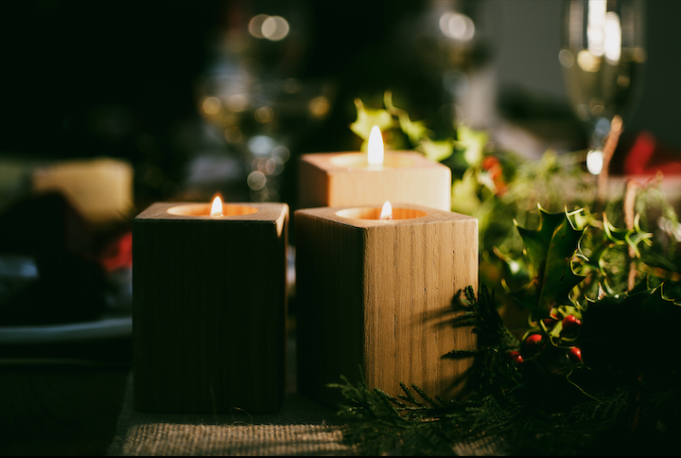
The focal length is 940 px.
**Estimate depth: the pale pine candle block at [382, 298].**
The camera is 42.9cm from the pale pine candle block at [382, 298].

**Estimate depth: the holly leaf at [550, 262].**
The camera is 43.8cm from the holly leaf at [550, 262].

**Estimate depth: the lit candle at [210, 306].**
The camera is 43.8cm from the lit candle at [210, 306].

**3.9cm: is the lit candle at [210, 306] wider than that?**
yes

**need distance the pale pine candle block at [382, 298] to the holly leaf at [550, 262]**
Approximately 8.1cm.

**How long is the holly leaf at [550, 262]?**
Looks like 4.9cm.

